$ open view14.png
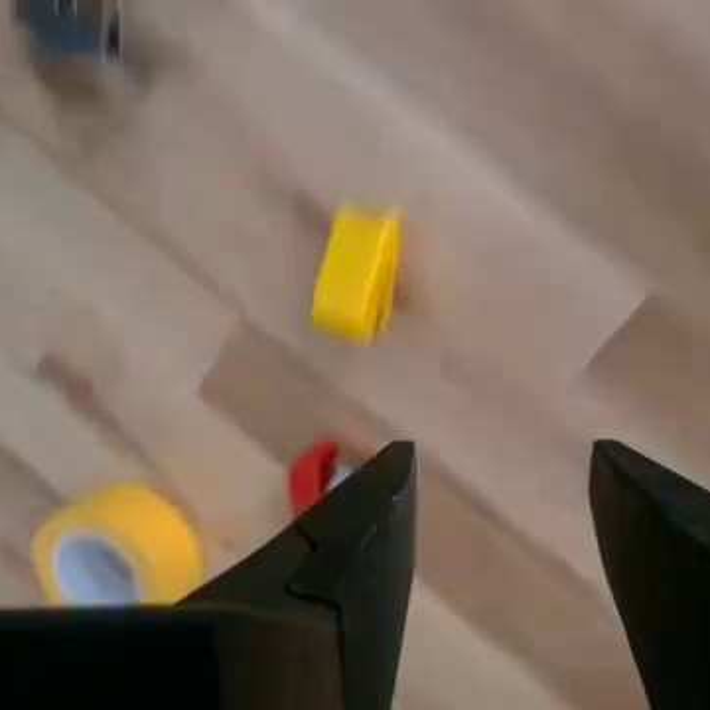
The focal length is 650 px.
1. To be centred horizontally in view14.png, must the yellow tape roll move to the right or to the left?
right
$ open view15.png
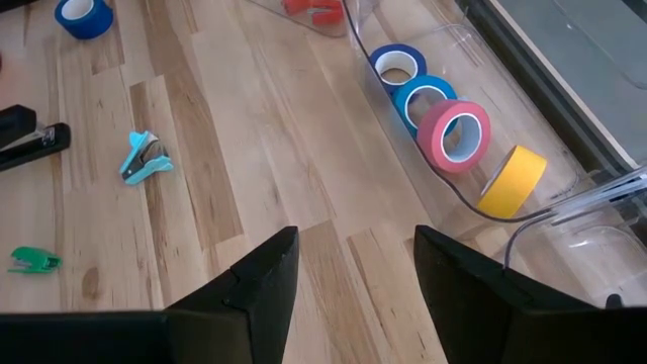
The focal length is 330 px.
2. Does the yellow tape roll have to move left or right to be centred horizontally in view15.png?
left
